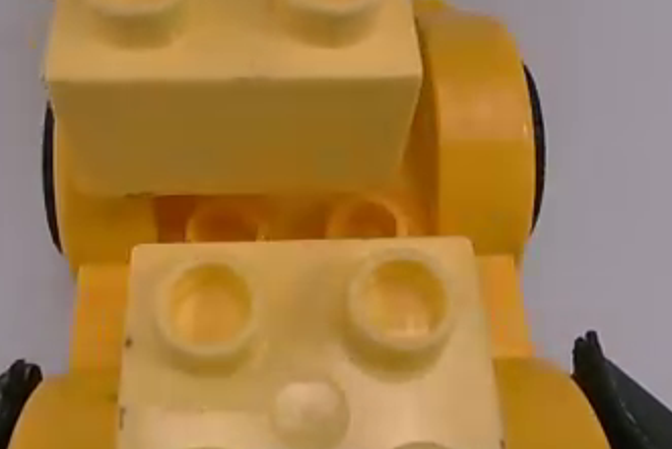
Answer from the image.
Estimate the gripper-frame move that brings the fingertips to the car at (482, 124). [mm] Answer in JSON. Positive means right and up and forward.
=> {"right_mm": 23, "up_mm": 32, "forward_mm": 13}
